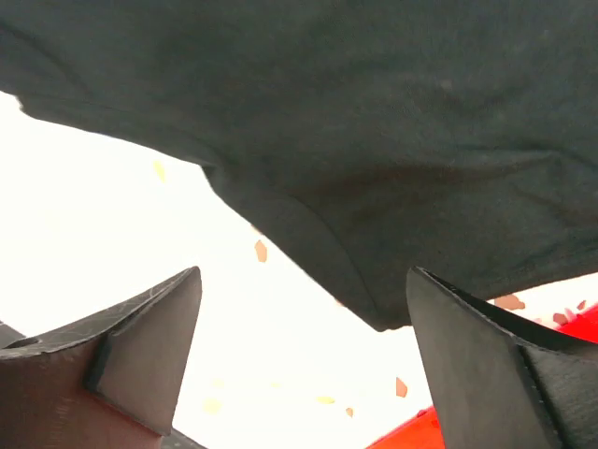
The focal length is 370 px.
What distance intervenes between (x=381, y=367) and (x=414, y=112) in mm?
142

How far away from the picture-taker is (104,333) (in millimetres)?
80

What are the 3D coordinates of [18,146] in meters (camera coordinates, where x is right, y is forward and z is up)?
(-0.137, 0.173, 0.040)

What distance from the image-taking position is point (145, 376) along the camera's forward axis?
97mm

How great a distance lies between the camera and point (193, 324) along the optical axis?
0.14m

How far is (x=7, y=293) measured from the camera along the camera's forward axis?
0.21 meters

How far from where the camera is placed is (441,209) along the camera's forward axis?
0.562 ft

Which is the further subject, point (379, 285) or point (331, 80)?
point (379, 285)

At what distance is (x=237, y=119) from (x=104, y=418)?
0.401ft

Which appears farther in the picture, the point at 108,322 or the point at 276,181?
the point at 276,181

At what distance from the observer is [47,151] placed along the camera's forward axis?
0.17m

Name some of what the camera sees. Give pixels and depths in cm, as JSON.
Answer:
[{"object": "shirt", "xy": [374, 140], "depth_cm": 16.1}]

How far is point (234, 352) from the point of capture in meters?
0.22

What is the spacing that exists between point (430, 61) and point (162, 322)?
0.14 metres

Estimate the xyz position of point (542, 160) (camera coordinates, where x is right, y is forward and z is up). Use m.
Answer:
(0.103, 0.160, 0.031)

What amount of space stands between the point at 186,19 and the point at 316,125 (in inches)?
2.63

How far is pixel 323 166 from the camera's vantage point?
6.57 inches

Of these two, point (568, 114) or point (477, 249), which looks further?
point (477, 249)
